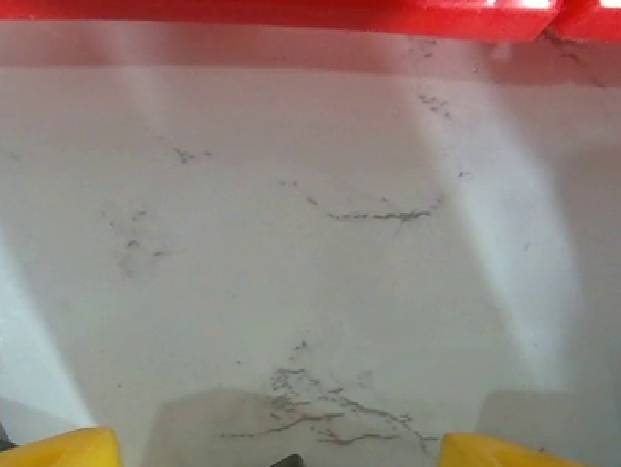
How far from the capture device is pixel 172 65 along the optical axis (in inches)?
4.64

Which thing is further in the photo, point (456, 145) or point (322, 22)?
point (456, 145)

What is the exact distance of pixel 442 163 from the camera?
12.0 centimetres

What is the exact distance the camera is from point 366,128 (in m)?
0.119

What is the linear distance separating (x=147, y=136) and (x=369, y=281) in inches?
1.97

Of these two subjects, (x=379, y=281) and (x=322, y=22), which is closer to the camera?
(x=322, y=22)

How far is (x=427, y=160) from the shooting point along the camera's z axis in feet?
0.393

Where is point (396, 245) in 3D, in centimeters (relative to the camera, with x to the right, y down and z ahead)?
(1.6, 0.2, 11.8)

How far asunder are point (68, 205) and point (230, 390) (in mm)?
46

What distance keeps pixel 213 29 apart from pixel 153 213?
0.122ft

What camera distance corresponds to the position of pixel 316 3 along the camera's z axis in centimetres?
9.1

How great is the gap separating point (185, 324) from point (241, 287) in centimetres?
1.3

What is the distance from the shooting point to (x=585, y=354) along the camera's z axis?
0.119 metres

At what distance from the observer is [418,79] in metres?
0.121

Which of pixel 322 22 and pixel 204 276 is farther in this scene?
pixel 204 276

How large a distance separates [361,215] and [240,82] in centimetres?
3.4

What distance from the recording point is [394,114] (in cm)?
12.0

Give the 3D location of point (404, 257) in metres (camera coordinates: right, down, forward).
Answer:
(0.018, 0.005, 0.118)

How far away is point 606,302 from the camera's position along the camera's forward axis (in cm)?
12.0

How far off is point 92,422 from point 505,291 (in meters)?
0.081

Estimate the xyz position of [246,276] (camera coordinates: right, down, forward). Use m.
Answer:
(-0.012, 0.008, 0.115)
